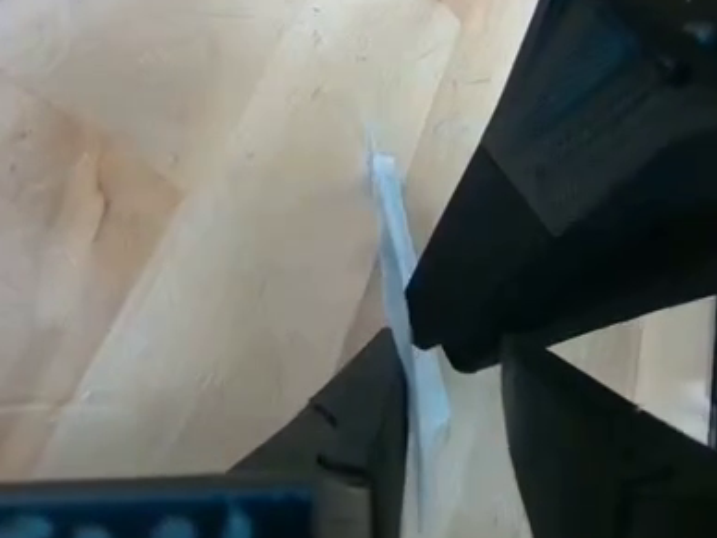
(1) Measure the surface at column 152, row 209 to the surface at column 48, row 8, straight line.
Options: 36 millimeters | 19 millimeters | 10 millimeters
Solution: 36 millimeters
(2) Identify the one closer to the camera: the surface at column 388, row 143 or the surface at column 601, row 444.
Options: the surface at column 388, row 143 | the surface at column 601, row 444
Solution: the surface at column 601, row 444
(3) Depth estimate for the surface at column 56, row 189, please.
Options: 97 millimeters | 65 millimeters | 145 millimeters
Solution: 97 millimeters
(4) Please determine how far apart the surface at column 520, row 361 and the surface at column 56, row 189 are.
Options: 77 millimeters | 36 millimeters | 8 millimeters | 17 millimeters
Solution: 77 millimeters
